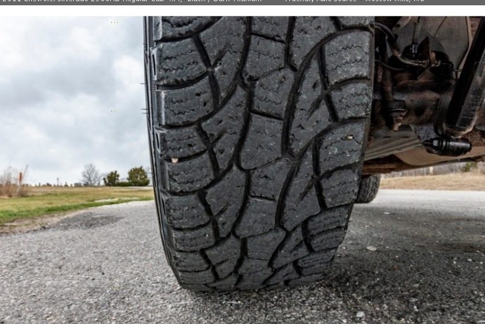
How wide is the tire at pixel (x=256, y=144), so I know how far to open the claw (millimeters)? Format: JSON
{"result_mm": 268}
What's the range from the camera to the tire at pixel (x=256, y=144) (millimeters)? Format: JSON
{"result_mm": 523}
